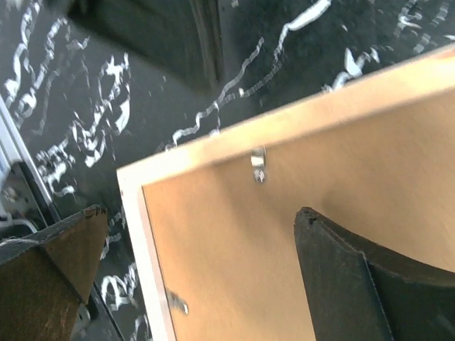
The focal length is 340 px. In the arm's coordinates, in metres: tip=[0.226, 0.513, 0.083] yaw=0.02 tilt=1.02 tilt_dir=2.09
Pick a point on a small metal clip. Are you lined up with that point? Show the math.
Small metal clip: pixel (259, 153)
Going straight down, the gripper lands at: (257, 202)
Offset right in the image ≈ 0.003 m
Offset up in the image ≈ 0.028 m
Image right, in the arm's axes = (cos(yaw), sin(yaw)) = (cos(0.02), sin(0.02)) = (1.000, 0.020)
Image up, in the arm's axes = (-sin(yaw), cos(yaw)) = (-0.020, 1.000)
Move = offset right · image right + offset up · image up = 0.003 · (1.000, 0.020) + 0.028 · (-0.020, 1.000) = (0.002, 0.028) m
New position = tip + move = (0.226, 0.513) + (0.002, 0.028) = (0.228, 0.541) m
Length of the move = √(0.002² + 0.028²) = 0.028 m
Lined up (within 0.02 m)? 0.028 ≥ 0.02, so no
